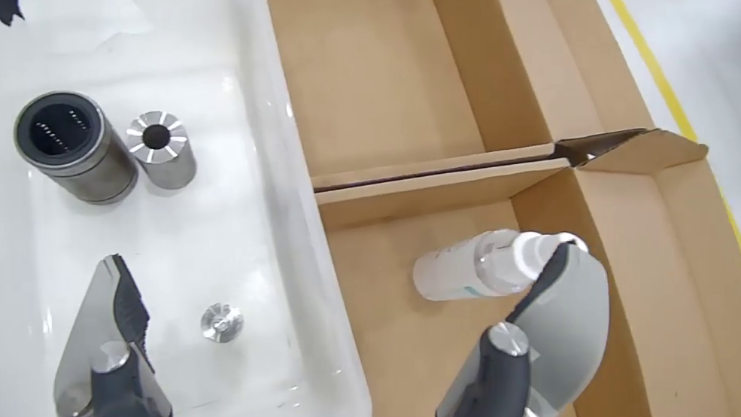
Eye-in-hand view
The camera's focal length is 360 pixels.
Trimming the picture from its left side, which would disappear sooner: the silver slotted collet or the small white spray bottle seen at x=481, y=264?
The silver slotted collet.

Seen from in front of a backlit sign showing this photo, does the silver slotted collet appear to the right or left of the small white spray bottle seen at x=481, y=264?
Left.

